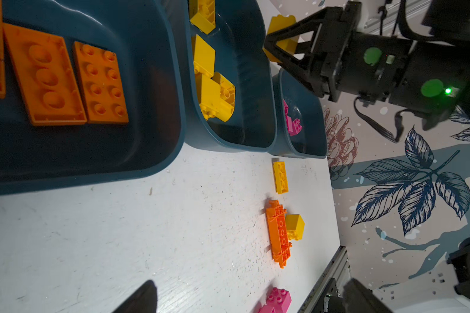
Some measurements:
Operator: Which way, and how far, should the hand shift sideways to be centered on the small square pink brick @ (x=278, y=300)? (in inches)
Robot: right: 2.0 in
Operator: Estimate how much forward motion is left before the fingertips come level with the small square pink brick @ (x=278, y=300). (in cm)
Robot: about 15.3 cm
